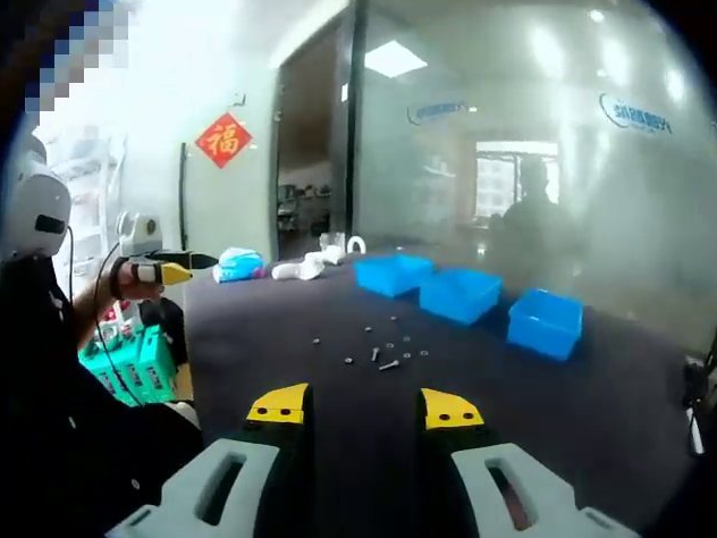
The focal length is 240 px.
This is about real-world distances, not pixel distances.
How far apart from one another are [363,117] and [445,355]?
0.966 m

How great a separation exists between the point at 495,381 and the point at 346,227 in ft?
2.908

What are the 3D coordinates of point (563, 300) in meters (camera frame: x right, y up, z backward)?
(0.377, -0.055, -0.322)

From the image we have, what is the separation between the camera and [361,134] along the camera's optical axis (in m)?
0.909

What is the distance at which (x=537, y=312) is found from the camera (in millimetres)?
363

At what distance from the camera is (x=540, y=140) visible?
1.347 ft

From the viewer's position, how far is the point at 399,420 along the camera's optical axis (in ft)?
0.609

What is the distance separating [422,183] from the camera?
2.416 ft

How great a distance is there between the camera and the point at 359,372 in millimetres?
257

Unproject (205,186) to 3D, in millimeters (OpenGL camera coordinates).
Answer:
(-1090, 589, -1389)

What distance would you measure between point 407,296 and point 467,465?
1.441 ft

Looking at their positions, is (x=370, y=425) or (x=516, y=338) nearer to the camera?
(x=370, y=425)

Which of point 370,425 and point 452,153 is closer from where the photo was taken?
point 370,425

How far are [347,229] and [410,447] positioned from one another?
0.935 m

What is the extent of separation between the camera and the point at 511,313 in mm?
293

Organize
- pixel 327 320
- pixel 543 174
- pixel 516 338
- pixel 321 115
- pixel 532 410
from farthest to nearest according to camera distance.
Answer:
pixel 321 115 > pixel 543 174 > pixel 327 320 > pixel 516 338 > pixel 532 410

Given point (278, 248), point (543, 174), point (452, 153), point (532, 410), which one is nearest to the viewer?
point (532, 410)

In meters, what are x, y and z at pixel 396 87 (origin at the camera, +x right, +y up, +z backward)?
(0.133, 0.688, -0.713)

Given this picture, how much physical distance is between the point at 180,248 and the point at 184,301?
1.297 m

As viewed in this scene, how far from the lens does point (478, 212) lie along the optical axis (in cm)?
60.8

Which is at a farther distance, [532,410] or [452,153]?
[452,153]

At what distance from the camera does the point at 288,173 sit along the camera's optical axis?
1592 mm

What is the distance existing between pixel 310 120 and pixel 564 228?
1.437 m
